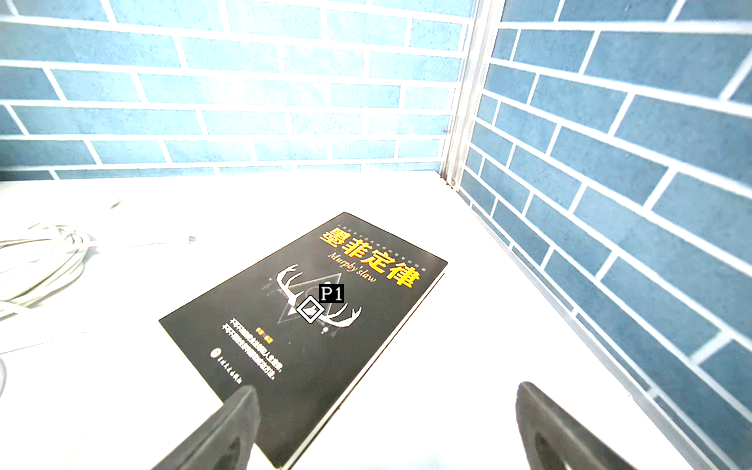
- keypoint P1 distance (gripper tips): 14.0 cm
